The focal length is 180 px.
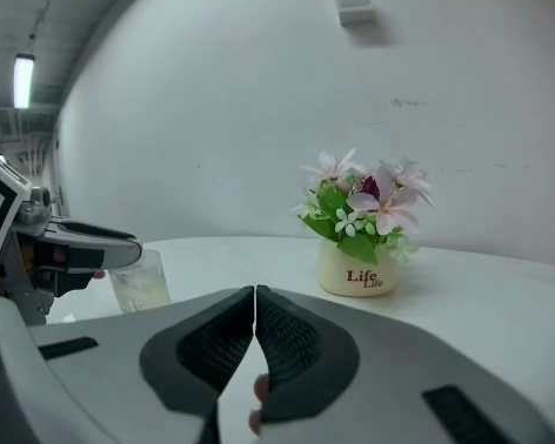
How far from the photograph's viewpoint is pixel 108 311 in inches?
7.75

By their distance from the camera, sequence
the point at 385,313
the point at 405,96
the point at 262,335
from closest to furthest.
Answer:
1. the point at 262,335
2. the point at 385,313
3. the point at 405,96

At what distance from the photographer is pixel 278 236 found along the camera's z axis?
0.48 meters

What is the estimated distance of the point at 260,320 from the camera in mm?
107

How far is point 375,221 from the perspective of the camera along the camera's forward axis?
6.63 inches

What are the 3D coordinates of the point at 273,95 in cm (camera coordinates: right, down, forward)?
(-0.5, -31.3, 37.6)

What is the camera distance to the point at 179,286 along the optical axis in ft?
0.92

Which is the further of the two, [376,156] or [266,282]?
[376,156]

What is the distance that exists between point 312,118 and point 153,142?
0.61 meters

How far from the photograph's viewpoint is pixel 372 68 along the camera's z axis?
288 millimetres

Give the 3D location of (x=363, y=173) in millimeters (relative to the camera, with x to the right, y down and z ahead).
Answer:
(93, -50, 178)

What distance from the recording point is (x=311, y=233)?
0.45m

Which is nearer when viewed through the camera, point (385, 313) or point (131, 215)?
point (385, 313)

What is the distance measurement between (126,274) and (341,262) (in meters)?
0.25

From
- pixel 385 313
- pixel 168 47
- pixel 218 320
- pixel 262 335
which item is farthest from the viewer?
pixel 168 47

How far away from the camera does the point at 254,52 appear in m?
0.35

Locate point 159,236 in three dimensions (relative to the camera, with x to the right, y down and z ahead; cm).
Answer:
(-51.0, 7.7, 68.1)

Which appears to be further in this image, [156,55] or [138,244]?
[156,55]

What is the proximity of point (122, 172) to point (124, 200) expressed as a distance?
0.15 m

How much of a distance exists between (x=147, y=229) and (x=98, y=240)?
733 millimetres

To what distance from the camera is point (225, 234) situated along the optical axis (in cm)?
54.0

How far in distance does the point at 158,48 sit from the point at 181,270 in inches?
34.23

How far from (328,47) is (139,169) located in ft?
2.74
